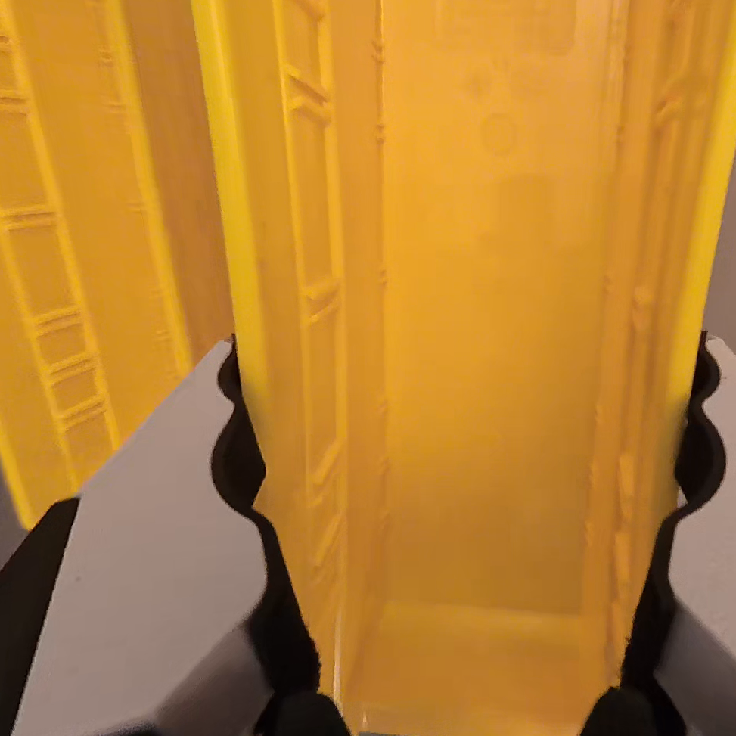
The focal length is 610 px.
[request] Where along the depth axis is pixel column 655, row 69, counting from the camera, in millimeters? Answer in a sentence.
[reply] I'd estimate 149 mm.
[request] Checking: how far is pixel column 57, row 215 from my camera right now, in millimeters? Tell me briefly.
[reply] Maybe 308 mm.
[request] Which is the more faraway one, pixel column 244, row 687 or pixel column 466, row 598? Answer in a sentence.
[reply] Pixel column 466, row 598 sits farther back.
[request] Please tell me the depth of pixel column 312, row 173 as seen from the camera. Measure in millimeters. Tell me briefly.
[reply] 161 mm from the camera.
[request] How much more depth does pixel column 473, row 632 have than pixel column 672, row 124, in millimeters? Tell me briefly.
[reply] Around 108 mm, I think.
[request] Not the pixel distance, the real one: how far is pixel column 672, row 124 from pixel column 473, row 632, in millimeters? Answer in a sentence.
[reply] I get 194 mm.
